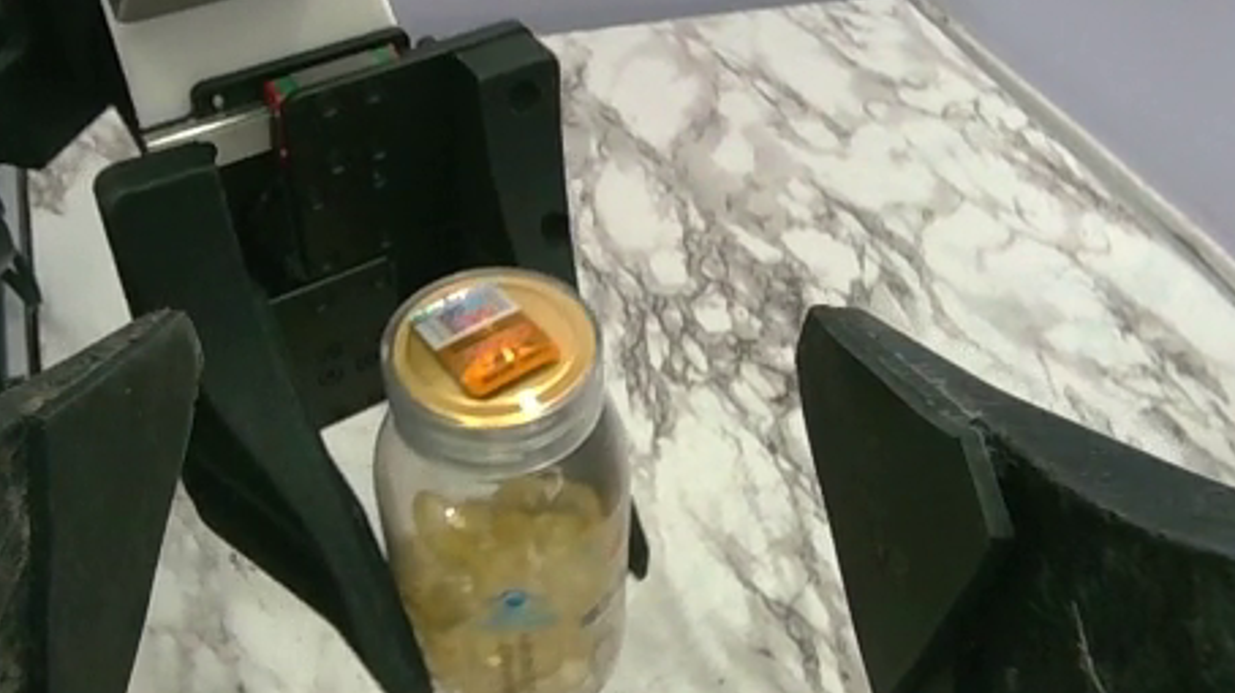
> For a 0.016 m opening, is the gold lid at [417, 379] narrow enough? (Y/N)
N
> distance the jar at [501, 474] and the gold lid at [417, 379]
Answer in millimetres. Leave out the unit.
22
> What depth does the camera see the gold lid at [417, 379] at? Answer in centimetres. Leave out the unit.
18
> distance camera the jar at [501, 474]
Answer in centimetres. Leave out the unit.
18
